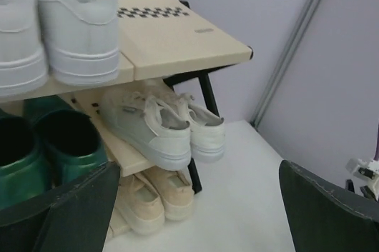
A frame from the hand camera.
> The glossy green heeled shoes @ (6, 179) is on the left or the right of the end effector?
Should be left.
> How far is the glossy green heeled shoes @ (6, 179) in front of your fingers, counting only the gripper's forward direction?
7.8 centimetres more.
